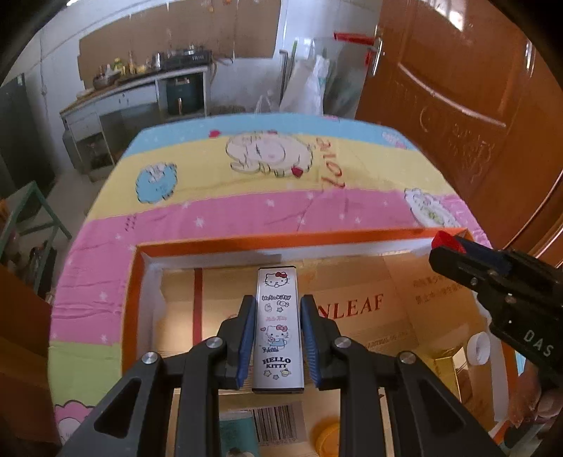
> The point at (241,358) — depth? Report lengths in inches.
About 3.0 in from the camera.
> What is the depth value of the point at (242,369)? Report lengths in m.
I'd say 0.073 m.
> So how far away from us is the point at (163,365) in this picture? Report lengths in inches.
It's about 2.6 in away.
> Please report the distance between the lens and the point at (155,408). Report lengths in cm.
Its depth is about 4.7 cm.
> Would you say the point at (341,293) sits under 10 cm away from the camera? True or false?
False
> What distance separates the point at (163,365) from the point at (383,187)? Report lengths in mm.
Approximately 272 mm.
